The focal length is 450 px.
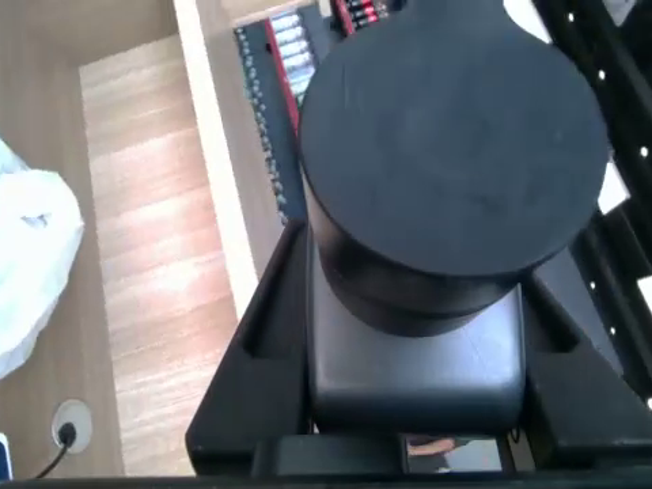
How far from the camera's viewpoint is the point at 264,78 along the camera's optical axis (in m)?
0.71

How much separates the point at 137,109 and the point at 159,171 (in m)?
0.13

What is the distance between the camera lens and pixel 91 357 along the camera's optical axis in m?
0.57

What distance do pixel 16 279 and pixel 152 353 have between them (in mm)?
216

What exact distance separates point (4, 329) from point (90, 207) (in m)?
0.34

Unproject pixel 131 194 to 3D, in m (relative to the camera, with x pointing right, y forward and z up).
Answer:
(-0.288, 0.673, 0.074)

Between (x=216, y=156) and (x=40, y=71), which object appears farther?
(x=40, y=71)

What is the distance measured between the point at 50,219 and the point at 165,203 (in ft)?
0.60

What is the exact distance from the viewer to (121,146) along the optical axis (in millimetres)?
704

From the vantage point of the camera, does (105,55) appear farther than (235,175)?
Yes

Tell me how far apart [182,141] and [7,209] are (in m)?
0.27

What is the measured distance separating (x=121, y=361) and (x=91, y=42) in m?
0.51

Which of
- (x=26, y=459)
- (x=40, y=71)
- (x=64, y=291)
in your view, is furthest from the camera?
(x=40, y=71)

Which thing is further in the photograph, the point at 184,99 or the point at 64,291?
the point at 184,99

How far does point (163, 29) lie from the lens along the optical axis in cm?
73.3

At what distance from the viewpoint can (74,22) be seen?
68.9cm

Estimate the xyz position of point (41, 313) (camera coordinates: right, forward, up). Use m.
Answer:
(-0.255, 0.410, -0.062)

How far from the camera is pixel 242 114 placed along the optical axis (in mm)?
603

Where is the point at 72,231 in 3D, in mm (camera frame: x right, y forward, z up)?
(-281, 507, 14)

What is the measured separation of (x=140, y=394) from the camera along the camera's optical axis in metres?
0.58

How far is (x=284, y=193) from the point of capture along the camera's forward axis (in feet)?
2.08

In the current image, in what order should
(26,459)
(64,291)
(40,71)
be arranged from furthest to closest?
(40,71)
(64,291)
(26,459)

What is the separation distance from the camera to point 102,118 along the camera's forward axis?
0.73m
